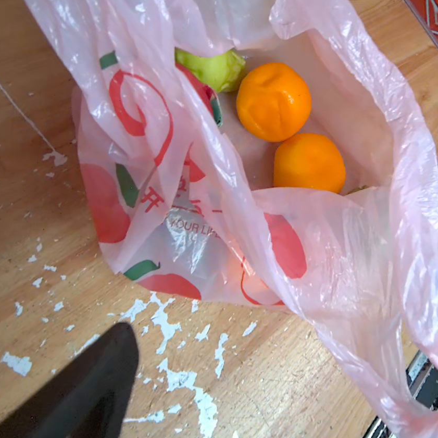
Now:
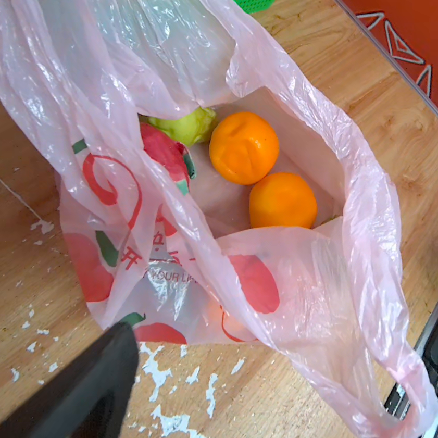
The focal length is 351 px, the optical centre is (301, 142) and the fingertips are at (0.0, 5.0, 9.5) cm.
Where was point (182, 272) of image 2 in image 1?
[202, 224]
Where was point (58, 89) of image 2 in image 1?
out of view
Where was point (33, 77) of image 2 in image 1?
out of view
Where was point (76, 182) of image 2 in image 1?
[101, 103]
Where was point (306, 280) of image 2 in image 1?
[335, 249]
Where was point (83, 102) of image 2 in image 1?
[118, 3]
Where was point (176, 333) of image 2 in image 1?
[191, 287]
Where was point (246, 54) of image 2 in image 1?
out of view
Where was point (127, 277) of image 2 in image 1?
[145, 221]
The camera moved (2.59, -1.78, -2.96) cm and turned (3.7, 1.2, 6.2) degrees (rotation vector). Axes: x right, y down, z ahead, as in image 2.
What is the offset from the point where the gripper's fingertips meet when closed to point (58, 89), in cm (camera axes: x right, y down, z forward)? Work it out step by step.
In image 1: out of view, so can't triangulate
Depth by eye: about 18.6 cm
Right of the camera: about -12.9 cm
Down from the camera: about -2.6 cm
From the fingertips = (right, down, depth) - fingertips = (-12.9, -2.6, 18.6) - (0.0, 5.0, 9.5) = (-12.9, -7.6, 9.1) cm
Would closing now pinch that exact spot? no
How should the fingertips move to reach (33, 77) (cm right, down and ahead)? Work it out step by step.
In image 1: out of view, so can't triangulate
Depth by eye: about 18.5 cm
Right of the camera: about -14.2 cm
Down from the camera: about -3.2 cm
From the fingertips = (right, down, depth) - fingertips = (-14.2, -3.2, 18.5) - (0.0, 5.0, 9.5) = (-14.2, -8.2, 9.0) cm
Would closing now pinch that exact spot? no
